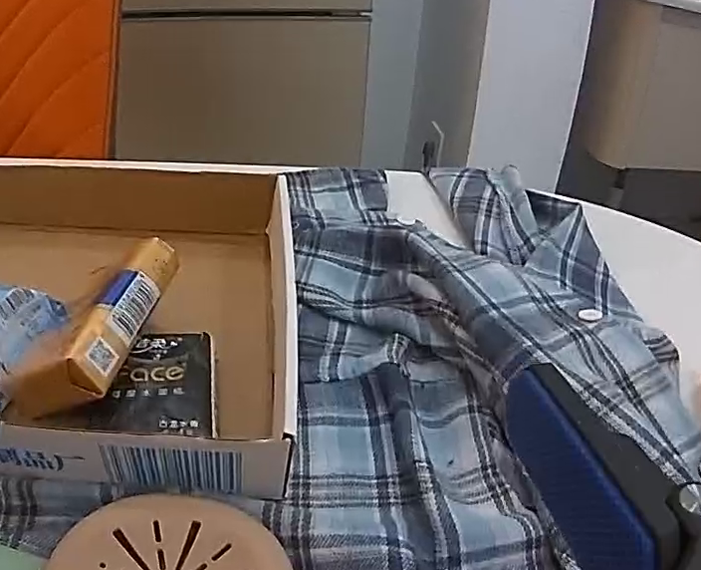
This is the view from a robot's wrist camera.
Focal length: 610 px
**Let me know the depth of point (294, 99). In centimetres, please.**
About 104.9 centimetres.

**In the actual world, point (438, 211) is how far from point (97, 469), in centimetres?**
Around 29.1 centimetres, point to point.

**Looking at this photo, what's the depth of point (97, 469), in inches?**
Looks like 7.9 inches.

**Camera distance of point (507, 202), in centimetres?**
Its depth is about 39.0 centimetres.

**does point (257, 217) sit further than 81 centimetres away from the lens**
nope

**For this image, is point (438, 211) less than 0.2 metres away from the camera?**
nope

